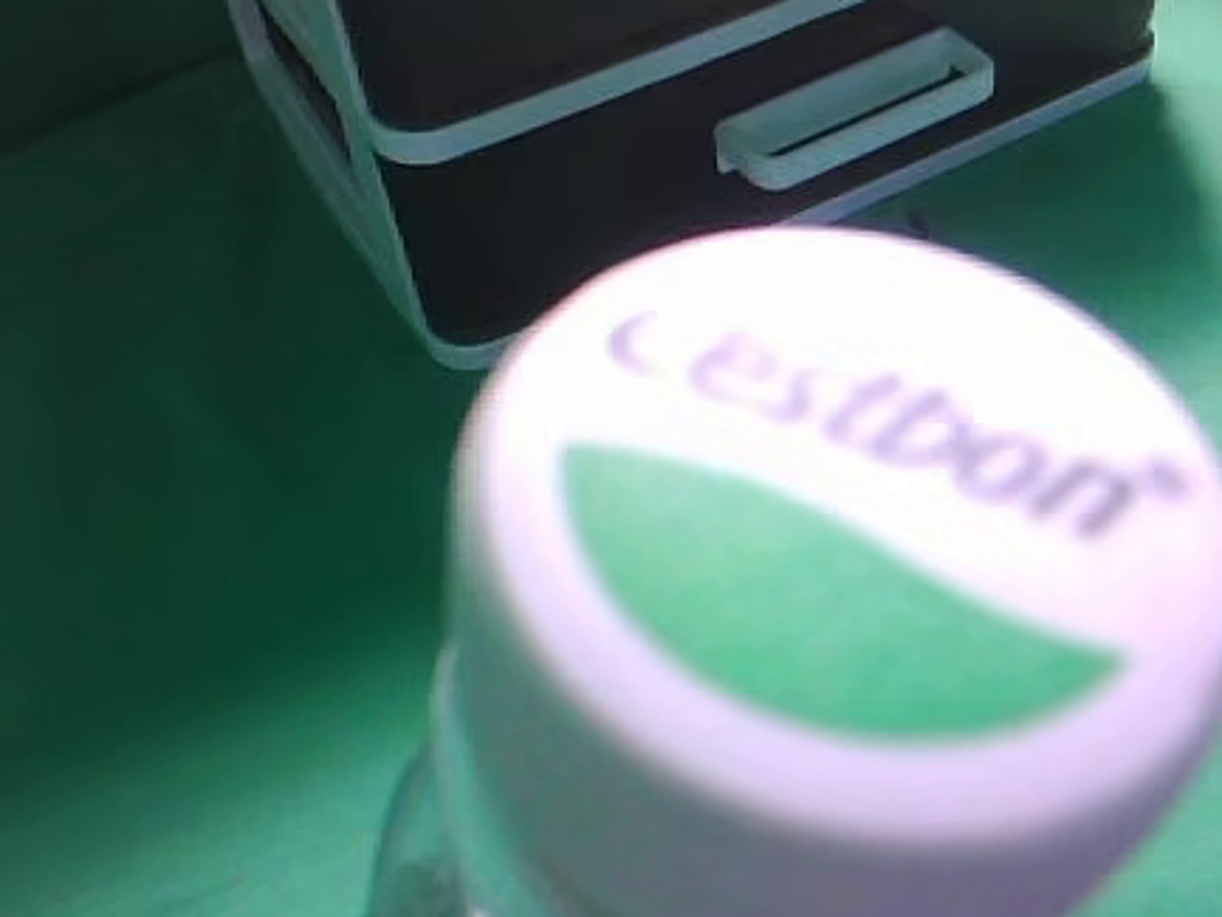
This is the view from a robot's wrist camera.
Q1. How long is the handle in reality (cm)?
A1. approximately 11.2 cm

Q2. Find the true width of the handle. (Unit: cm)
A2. approximately 3.2 cm

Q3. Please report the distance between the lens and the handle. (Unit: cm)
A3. approximately 52.0 cm

